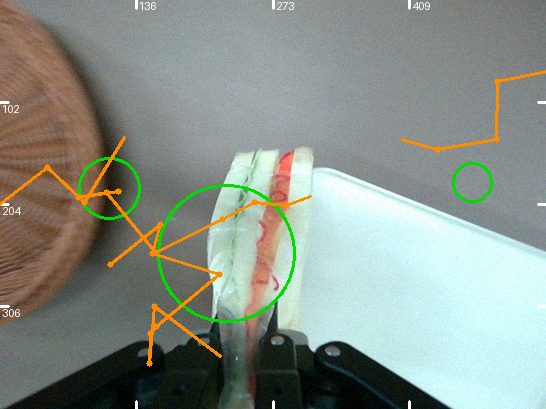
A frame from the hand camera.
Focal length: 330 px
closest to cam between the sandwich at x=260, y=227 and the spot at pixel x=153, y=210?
Of the two, the sandwich at x=260, y=227 and the spot at pixel x=153, y=210, the one nearest the camera is the sandwich at x=260, y=227.

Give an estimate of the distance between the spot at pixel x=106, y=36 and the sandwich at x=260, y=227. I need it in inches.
A straight line from the spot at pixel x=106, y=36 to the sandwich at x=260, y=227 would be 10.0 in long.

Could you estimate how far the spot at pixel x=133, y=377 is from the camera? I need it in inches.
Seen from the camera, the spot at pixel x=133, y=377 lies at a depth of 3.9 in.

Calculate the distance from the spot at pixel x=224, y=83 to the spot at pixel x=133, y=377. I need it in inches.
Taking depth into account, the spot at pixel x=224, y=83 and the spot at pixel x=133, y=377 are 10.3 in apart.

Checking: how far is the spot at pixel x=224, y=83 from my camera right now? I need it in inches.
From the look of it, the spot at pixel x=224, y=83 is 11.9 in from the camera.

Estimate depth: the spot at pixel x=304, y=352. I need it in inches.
The spot at pixel x=304, y=352 lies at roughly 4.6 in from the camera.

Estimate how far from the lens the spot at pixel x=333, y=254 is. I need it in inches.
From the look of it, the spot at pixel x=333, y=254 is 13.1 in from the camera.

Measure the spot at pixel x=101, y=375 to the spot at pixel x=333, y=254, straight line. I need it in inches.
Measured in 3D, the distance from the spot at pixel x=101, y=375 to the spot at pixel x=333, y=254 is 10.2 in.

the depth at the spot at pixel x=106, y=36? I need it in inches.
The spot at pixel x=106, y=36 sits 11.4 in from the camera.

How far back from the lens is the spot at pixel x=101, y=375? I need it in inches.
The distance from the camera to the spot at pixel x=101, y=375 is 3.8 in.

